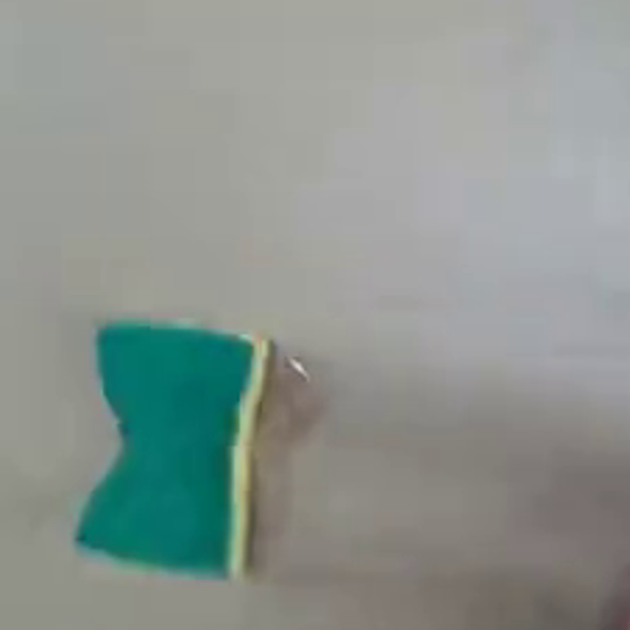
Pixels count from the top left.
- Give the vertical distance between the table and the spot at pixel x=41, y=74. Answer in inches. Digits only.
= 0.0
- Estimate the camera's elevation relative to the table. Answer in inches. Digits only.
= 17.9
